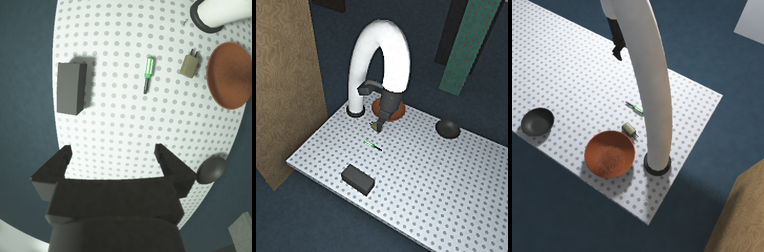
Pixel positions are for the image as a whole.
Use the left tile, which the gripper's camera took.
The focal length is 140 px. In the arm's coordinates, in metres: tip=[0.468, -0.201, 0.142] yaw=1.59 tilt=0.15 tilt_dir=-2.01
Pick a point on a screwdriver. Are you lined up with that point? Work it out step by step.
Screwdriver: pixel (148, 72)
Going straight down, the gripper lands at: (125, 97)
Error right in the image: about 0.049 m
Error up in the image: about 0.061 m
Image right, in the arm's axes = (cos(yaw), sin(yaw)) = (cos(1.59), sin(1.59)) = (-0.019, 1.000)
Image up, in the arm's axes = (-sin(yaw), cos(yaw)) = (-1.000, -0.019)
Move = error right * image right + error up * image up = 0.049 * (-0.019, 1.000) + 0.061 * (-1.000, -0.019) = (-0.062, 0.048) m
Target = tip + move = (0.468, -0.201) + (-0.062, 0.048) = (0.406, -0.153) m
Distance to move = sqrt((-0.062)^2 + 0.048^2) = 0.078 m
Lined up (within 0.02 m)? 0.078 >= 0.02, so no
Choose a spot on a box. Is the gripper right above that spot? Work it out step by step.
Box: pixel (71, 87)
Going straight down, the gripper lands at: (125, 97)
Error right in the image: about -0.111 m
Error up in the image: about 0.030 m
Image right, in the arm's axes = (cos(yaw), sin(yaw)) = (cos(1.59), sin(1.59)) = (-0.019, 1.000)
Image up, in the arm's axes = (-sin(yaw), cos(yaw)) = (-1.000, -0.019)
Move = error right * image right + error up * image up = -0.111 * (-0.019, 1.000) + 0.030 * (-1.000, -0.019) = (-0.028, -0.112) m
Target = tip + move = (0.468, -0.201) + (-0.028, -0.112) = (0.440, -0.313) m
Distance to move = sqrt((-0.028)^2 + (-0.112)^2) = 0.115 m
Lined up (within 0.02 m)? 0.115 >= 0.02, so no
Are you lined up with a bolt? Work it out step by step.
Bolt: pixel (184, 22)
Going straight down, the gripper lands at: (125, 97)
Error right in the image: about 0.135 m
Error up in the image: about 0.188 m
Image right, in the arm's axes = (cos(yaw), sin(yaw)) = (cos(1.59), sin(1.59)) = (-0.019, 1.000)
Image up, in the arm's axes = (-sin(yaw), cos(yaw)) = (-1.000, -0.019)
Move = error right * image right + error up * image up = 0.135 * (-0.019, 1.000) + 0.188 * (-1.000, -0.019) = (-0.191, 0.131) m
Target = tip + move = (0.468, -0.201) + (-0.191, 0.131) = (0.277, -0.070) m
Distance to move = sqrt((-0.191)^2 + 0.131^2) = 0.232 m
Lined up (within 0.02 m)? 0.232 >= 0.02, so no
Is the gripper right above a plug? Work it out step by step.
Plug: pixel (189, 65)
Going straight down, the gripper lands at: (125, 97)
Error right in the image: about 0.139 m
Error up in the image: about 0.084 m
Image right, in the arm's axes = (cos(yaw), sin(yaw)) = (cos(1.59), sin(1.59)) = (-0.019, 1.000)
Image up, in the arm's axes = (-sin(yaw), cos(yaw)) = (-1.000, -0.019)
Move = error right * image right + error up * image up = 0.139 * (-0.019, 1.000) + 0.084 * (-1.000, -0.019) = (-0.087, 0.137) m
Target = tip + move = (0.468, -0.201) + (-0.087, 0.137) = (0.381, -0.064) m
Distance to move = sqrt((-0.087)^2 + 0.137^2) = 0.162 m
Lined up (within 0.02 m)? 0.162 >= 0.02, so no
